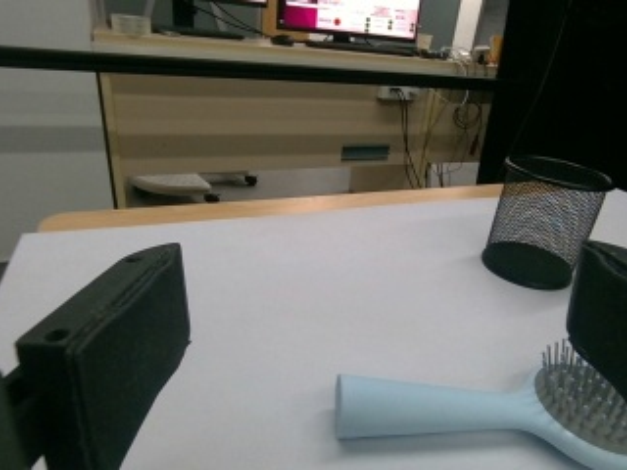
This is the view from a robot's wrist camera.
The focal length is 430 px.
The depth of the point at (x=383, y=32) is 1.80 metres.
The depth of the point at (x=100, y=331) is 0.06 metres.
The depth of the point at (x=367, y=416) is 0.21 metres.
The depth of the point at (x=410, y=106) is 1.64 metres.
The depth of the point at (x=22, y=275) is 0.33 metres.
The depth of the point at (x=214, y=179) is 2.25 metres.
